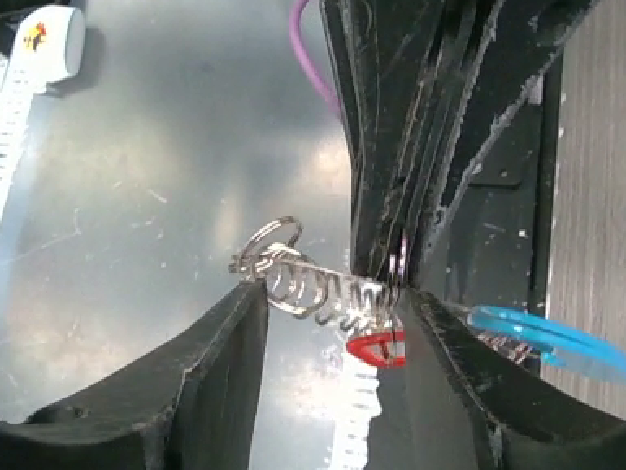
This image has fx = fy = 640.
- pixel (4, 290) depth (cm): 57
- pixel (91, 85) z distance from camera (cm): 60
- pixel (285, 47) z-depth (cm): 55
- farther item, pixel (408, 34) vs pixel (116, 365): pixel (116, 365)
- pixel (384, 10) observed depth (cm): 11
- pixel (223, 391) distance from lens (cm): 10
